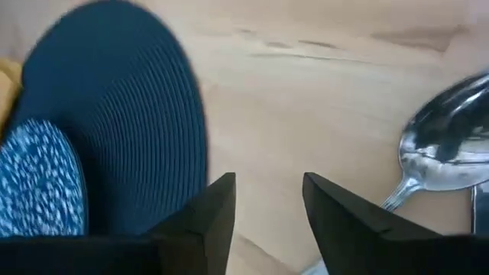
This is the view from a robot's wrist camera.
What lateral correction lines the TCP up with the spoon bowl at (x=448, y=153)? Roughly is fine.
right: 87 mm
tcp to the spoon bowl at (x=448, y=153) along the approach axis, how far
Roughly is fine.
12 mm
